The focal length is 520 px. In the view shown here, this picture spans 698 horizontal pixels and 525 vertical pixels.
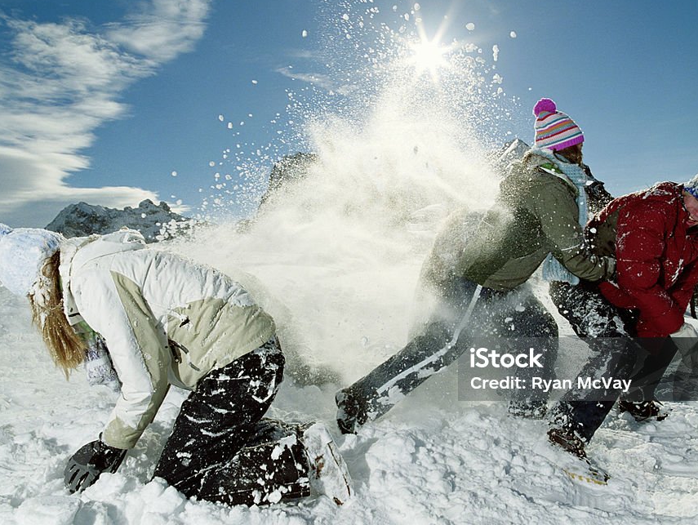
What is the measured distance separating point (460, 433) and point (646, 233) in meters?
1.68

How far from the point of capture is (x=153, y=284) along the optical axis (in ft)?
7.77

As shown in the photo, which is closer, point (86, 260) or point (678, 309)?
point (86, 260)

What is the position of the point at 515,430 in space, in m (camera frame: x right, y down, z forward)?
(1.03, 1.04, 3.17)

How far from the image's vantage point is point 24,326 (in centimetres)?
490

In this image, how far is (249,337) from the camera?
2.53 meters

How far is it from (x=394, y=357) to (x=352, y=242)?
4.15 m

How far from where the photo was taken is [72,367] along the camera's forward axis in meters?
2.58

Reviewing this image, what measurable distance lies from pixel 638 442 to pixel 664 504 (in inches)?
35.1

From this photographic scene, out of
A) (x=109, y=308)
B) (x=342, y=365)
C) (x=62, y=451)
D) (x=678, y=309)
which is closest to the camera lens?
(x=109, y=308)

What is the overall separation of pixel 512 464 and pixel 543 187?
162cm

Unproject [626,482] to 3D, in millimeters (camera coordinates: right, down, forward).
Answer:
(1455, 1151, 2670)

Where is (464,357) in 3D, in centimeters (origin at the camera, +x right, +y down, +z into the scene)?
(87, 71, 387)

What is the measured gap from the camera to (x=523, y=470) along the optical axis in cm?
275

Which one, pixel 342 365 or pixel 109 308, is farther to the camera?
pixel 342 365

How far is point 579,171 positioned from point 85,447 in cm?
314

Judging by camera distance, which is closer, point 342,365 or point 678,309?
point 678,309

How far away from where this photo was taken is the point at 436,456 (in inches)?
111

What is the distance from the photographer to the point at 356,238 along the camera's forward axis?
742 centimetres

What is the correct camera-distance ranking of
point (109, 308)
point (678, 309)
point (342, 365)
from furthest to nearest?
point (342, 365), point (678, 309), point (109, 308)

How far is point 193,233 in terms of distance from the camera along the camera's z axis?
8854 millimetres

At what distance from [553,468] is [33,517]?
2.40 meters

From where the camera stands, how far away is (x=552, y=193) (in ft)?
10.2
